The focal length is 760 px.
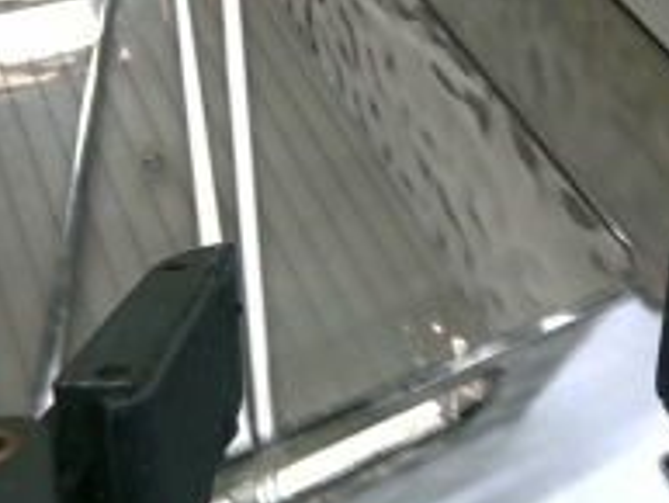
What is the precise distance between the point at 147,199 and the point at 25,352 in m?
0.062

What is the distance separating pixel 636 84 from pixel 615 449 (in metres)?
0.109

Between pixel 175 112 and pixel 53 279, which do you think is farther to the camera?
pixel 175 112

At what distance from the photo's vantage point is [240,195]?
256 millimetres

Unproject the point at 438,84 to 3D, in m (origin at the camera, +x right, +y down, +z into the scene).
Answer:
(0.030, -0.048, 0.216)

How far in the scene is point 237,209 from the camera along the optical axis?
0.253 meters

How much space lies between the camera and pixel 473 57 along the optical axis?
7.78 inches

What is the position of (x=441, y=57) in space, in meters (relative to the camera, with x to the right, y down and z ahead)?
(0.031, -0.055, 0.210)

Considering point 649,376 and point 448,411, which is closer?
point 448,411

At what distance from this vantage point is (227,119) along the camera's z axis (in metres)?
0.274

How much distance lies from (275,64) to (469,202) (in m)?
0.110

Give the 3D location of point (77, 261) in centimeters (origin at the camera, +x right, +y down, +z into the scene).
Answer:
(-7.8, 0.3, 23.8)

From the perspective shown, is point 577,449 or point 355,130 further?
point 355,130

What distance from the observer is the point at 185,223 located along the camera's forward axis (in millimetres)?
248

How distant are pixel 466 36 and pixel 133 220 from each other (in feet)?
0.472

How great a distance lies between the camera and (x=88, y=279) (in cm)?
23.4

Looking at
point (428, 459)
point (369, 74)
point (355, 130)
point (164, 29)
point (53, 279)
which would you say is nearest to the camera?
point (428, 459)

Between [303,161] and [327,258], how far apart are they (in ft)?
0.135

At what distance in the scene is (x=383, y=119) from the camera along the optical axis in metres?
0.258

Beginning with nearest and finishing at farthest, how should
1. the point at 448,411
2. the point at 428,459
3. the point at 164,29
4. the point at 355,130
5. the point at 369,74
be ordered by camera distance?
the point at 448,411
the point at 428,459
the point at 369,74
the point at 355,130
the point at 164,29

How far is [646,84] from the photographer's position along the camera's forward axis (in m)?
0.213

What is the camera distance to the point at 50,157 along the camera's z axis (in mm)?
259
